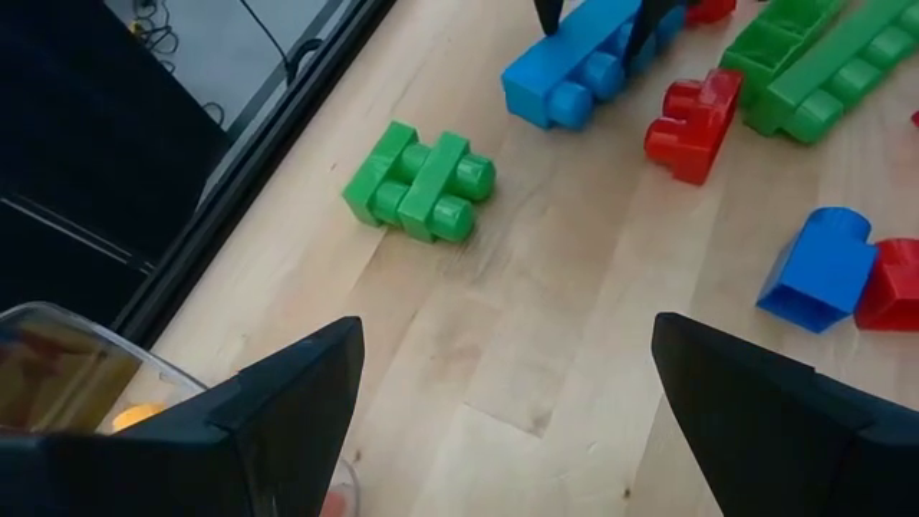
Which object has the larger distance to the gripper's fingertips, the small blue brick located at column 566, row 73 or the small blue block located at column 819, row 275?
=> small blue brick
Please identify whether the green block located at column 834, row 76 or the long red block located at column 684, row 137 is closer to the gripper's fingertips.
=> long red block
